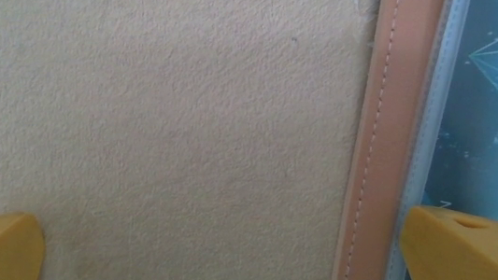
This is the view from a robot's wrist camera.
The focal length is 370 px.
Fingertips to the pocketed card at (464, 157): how far, in meters? 0.065 m
